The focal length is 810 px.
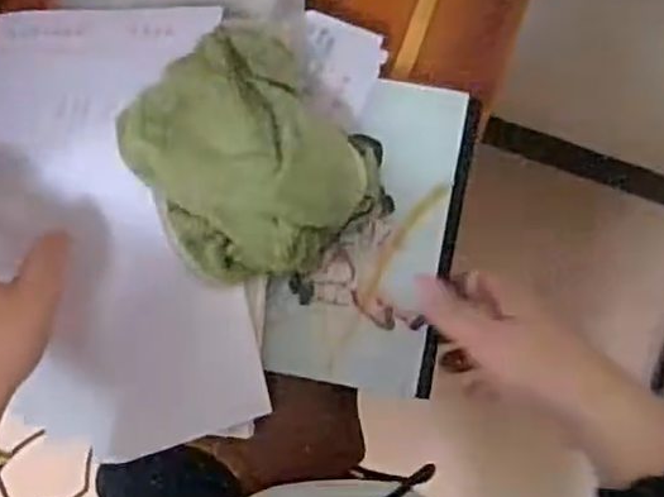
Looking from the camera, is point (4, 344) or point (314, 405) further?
point (314, 405)

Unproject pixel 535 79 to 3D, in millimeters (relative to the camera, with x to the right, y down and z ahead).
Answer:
(288, -240, 1158)

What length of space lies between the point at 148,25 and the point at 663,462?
0.394 metres

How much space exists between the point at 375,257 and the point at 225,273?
9.5cm

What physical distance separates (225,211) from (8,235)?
0.153m

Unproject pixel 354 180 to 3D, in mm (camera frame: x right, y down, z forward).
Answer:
(13, -41, 482)

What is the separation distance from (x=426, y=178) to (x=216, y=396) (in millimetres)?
187

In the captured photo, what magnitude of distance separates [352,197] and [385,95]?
78 millimetres

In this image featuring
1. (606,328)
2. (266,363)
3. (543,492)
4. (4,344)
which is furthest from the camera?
(606,328)

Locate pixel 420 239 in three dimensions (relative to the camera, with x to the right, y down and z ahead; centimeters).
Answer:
(5.5, -0.5, 50.5)

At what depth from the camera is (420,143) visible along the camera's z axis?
20.19 inches

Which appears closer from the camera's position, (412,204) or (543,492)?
(543,492)

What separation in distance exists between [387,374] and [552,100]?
30.93 inches

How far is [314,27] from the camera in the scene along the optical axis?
20.78 inches

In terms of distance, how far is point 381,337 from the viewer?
500 millimetres

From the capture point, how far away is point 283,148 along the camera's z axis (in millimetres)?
460

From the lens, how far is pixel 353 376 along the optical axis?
0.500m

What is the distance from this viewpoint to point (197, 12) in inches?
20.24

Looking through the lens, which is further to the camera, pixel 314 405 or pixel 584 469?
pixel 314 405

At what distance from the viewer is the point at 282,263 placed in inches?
18.40

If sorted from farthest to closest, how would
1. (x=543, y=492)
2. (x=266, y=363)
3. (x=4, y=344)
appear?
(x=266, y=363) > (x=543, y=492) > (x=4, y=344)

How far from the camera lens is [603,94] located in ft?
3.702

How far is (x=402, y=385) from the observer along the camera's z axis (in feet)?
1.631
